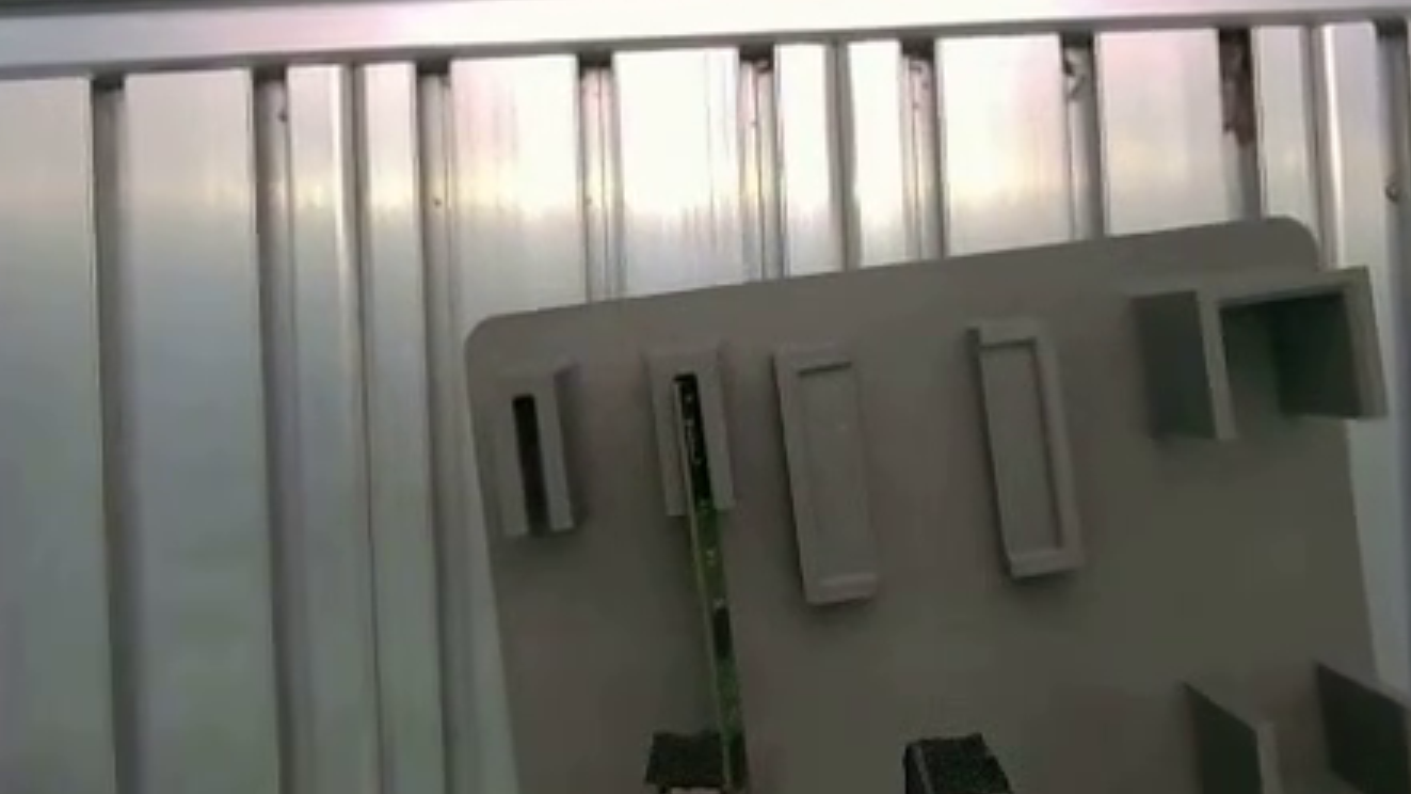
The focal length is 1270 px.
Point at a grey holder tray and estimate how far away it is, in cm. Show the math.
Position in the image: (1038, 494)
Endpoints: (515, 708), (1365, 597)
Apparent size = sqrt((1365 - 515)^2 + (708 - 597)^2) = 857 px
Physical size: about 20.5 cm
Depth = focal length * physical size / apparent size = 1270 * 20.5 / 857 = 30.4 cm
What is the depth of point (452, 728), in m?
0.306
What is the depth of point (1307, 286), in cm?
26.7
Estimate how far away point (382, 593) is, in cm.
30.7
